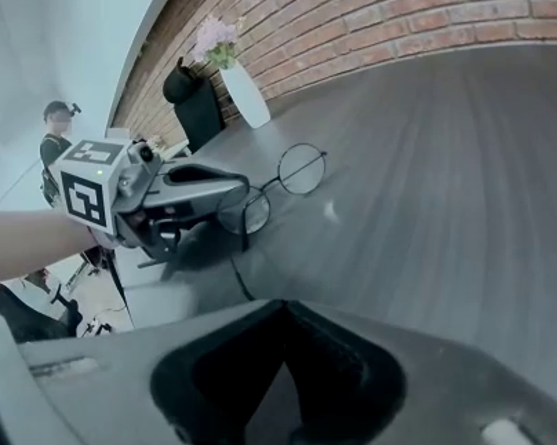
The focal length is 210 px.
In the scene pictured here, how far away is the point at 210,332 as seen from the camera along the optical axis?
7.8cm

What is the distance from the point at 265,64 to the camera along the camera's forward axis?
2.330 ft

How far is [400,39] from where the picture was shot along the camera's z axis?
41.1 cm

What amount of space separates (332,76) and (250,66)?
385 millimetres

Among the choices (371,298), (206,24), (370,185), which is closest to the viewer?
(371,298)

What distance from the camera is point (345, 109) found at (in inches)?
14.06

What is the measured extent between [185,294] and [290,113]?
19.54 inches

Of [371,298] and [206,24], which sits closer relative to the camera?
[371,298]

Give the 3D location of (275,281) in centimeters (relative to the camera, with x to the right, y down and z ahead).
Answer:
(-0.3, 5.1, 17.7)

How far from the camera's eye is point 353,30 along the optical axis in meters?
0.460

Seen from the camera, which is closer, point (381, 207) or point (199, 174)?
point (381, 207)

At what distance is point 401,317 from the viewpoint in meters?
0.112

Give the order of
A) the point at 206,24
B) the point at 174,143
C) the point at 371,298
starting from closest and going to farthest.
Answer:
the point at 371,298, the point at 206,24, the point at 174,143

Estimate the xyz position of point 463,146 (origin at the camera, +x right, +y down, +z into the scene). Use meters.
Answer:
(0.193, -0.073, 0.160)

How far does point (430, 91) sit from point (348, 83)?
29.4 cm

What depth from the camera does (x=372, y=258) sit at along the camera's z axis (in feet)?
0.483

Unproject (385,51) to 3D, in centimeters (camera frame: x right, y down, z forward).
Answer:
(33.3, -52.2, 46.4)

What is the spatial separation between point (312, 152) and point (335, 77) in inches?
21.40

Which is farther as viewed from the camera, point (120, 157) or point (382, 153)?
point (382, 153)

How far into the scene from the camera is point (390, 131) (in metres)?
0.237

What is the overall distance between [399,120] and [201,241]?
326mm

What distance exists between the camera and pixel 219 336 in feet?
0.252

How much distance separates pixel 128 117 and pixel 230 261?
8.462ft
